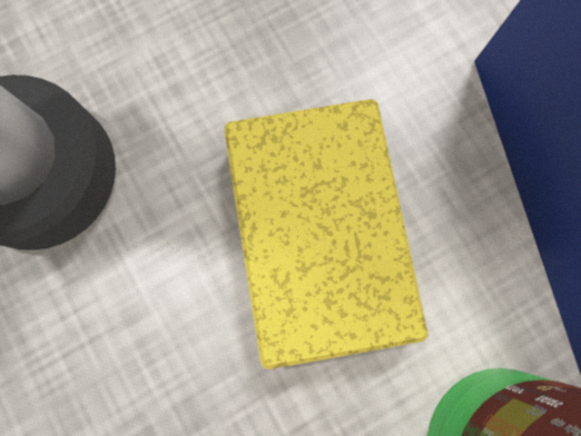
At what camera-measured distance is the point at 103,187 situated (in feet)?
0.794

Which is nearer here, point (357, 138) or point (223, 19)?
point (357, 138)

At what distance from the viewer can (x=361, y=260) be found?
0.714 ft

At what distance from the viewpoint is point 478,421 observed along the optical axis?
191mm

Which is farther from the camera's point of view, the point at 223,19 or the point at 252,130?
the point at 223,19

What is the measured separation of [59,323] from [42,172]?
0.078 meters

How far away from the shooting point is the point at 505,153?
10.27 inches

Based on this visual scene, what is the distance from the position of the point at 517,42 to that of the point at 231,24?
147 millimetres

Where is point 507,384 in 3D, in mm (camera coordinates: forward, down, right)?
(204, 69, 90)

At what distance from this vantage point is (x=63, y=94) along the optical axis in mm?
231

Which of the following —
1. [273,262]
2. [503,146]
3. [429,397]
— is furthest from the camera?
[503,146]

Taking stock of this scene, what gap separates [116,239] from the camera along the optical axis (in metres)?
0.252

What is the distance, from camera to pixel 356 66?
0.269m

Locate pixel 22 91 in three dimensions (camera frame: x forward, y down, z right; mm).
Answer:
(229, -59, -125)

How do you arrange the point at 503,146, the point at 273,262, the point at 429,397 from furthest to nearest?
1. the point at 503,146
2. the point at 429,397
3. the point at 273,262

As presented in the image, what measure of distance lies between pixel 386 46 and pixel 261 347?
0.174 meters

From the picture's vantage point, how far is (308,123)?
0.751 ft

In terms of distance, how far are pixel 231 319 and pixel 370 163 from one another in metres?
0.103

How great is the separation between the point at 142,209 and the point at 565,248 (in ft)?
0.678

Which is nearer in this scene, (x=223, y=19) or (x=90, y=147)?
(x=90, y=147)

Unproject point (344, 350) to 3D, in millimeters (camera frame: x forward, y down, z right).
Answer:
(211, 57, 23)

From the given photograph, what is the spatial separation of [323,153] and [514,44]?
10.2 cm

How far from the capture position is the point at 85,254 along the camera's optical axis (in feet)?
0.823
